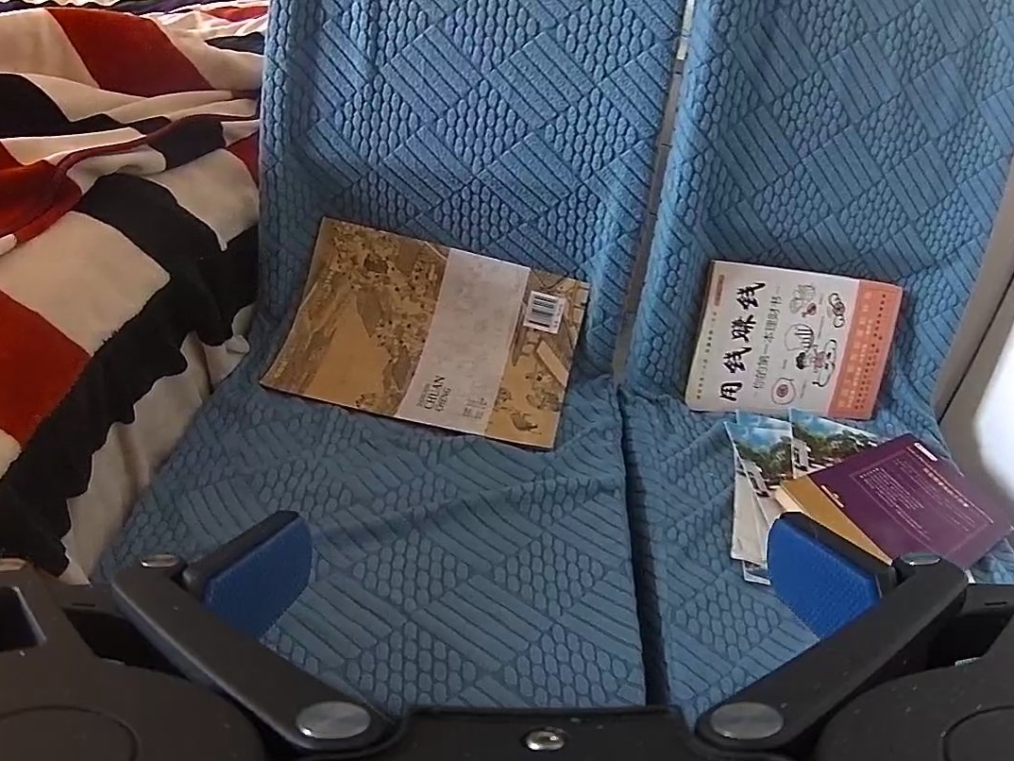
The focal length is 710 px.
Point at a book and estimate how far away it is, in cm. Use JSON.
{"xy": [403, 328], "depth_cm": 64.5}
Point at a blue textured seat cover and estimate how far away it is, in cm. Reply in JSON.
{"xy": [865, 25], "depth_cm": 48.5}
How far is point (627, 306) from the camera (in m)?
0.66
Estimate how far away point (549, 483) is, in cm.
55.2
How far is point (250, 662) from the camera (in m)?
0.07
